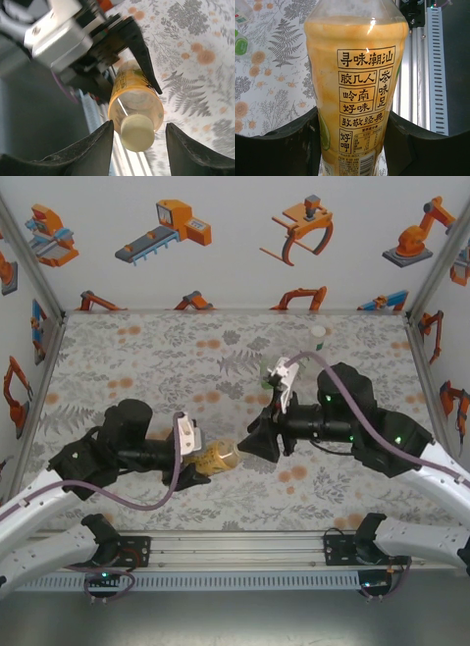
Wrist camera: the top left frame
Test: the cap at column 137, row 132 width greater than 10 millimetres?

Yes

